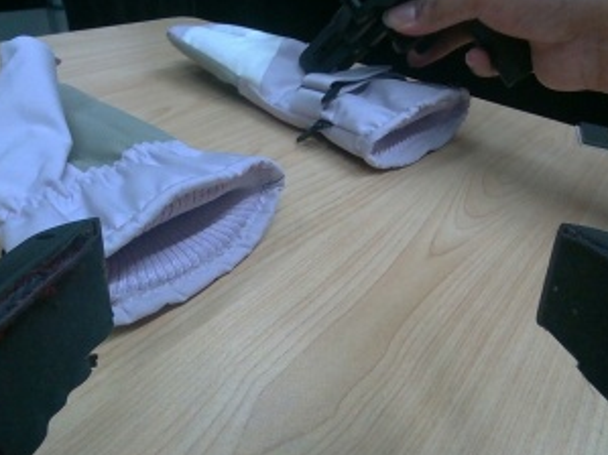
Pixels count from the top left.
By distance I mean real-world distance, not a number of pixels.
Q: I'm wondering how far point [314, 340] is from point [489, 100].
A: roughly 35.1 centimetres
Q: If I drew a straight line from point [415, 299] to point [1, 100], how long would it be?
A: roughly 21.8 centimetres
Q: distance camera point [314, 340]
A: roughly 16.5 centimetres
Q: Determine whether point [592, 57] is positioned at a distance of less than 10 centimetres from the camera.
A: nope
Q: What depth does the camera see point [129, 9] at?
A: roughly 139.8 centimetres
